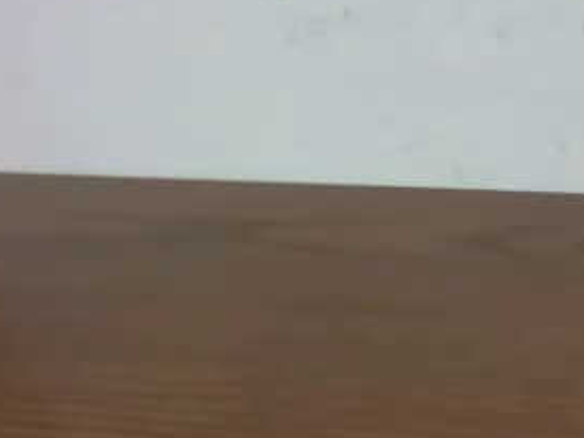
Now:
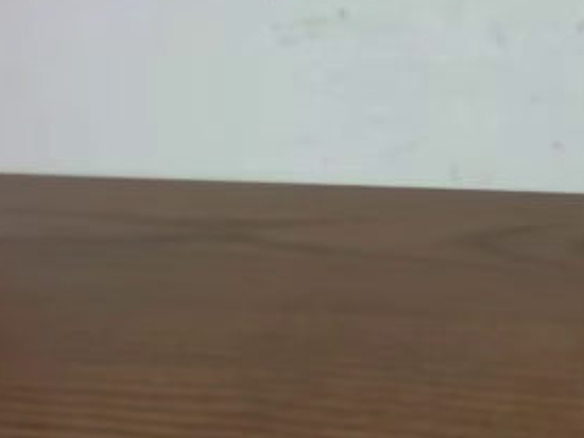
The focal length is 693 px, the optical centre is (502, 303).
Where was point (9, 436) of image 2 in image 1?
[13, 435]
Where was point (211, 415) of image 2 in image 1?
[214, 415]
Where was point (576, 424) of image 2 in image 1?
[579, 424]
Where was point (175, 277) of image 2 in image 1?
[178, 276]
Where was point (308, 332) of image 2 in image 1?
[312, 332]
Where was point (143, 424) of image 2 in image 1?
[147, 423]
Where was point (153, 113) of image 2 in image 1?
[157, 112]
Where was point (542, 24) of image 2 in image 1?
[546, 24]
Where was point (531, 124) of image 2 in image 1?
[535, 124]
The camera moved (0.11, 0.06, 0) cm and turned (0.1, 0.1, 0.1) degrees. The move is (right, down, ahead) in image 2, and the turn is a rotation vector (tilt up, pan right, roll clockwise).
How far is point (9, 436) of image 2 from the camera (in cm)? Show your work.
In image 1: (13, 435)
Lens distortion: too large to triangulate
Depth by eye ~ 34.5 cm
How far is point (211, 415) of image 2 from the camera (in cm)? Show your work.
In image 1: (214, 415)
Lens distortion: small
With the camera's turn undone = (214, 415) rotated by (-0.1, -0.1, -0.1) degrees = (213, 417)
Disparity in x = 213 - 211 = 2 px, too small to triangulate
Depth by eye ~ 36.2 cm
